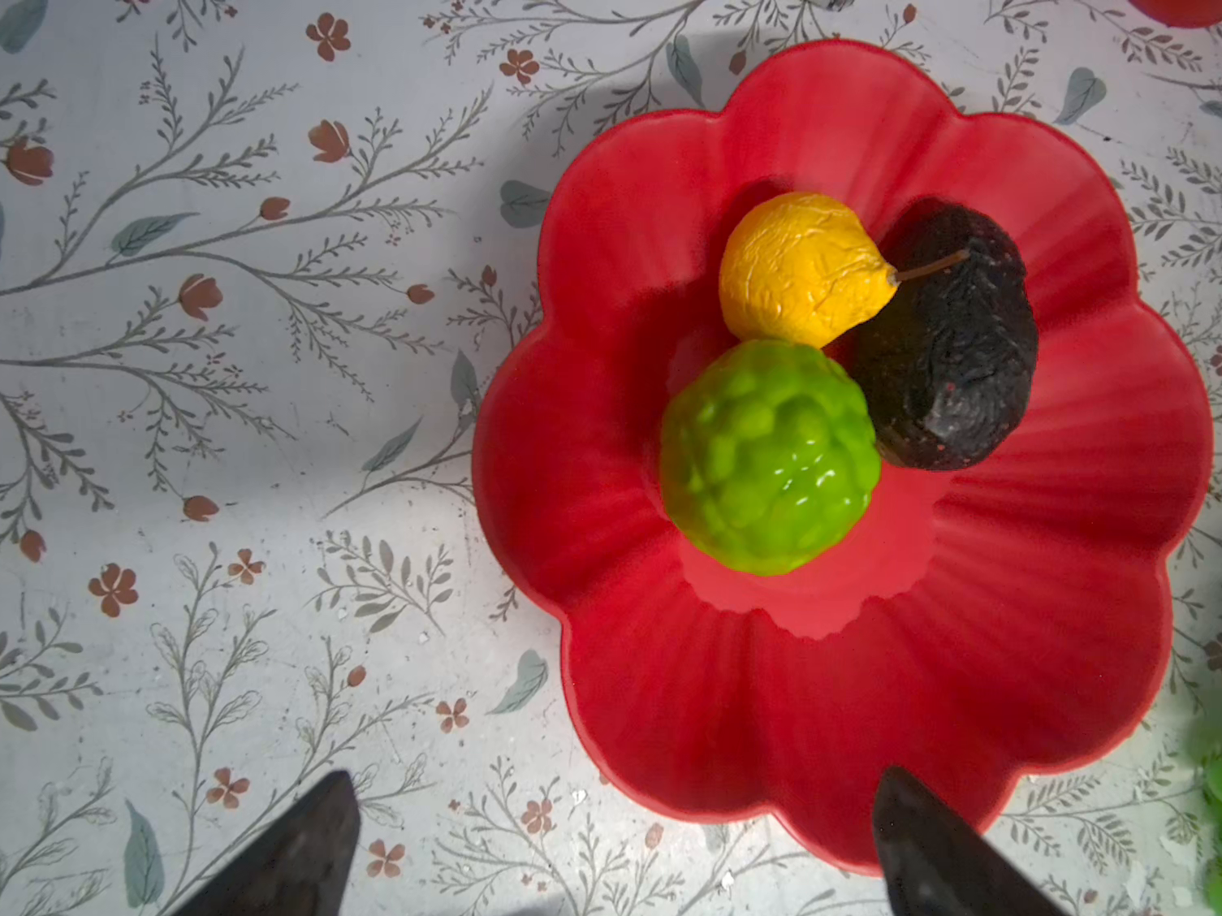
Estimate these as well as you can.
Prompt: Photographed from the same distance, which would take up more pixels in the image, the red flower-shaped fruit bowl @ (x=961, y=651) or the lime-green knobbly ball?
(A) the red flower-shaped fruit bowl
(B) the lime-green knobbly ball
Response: (A)

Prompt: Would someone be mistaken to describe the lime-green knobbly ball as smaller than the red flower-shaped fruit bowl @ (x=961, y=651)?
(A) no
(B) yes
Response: (A)

